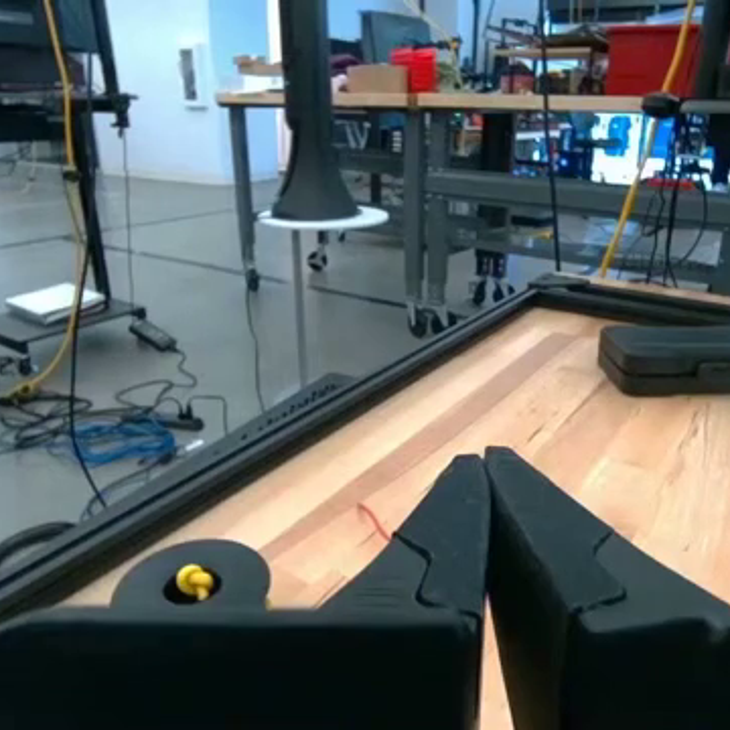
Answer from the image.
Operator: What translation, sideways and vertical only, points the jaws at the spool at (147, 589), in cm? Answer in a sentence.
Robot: Adjust 13.2 cm to the left and 13.2 cm down.
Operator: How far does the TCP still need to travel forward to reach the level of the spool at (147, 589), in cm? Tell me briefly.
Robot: About 13.9 cm, forward only.
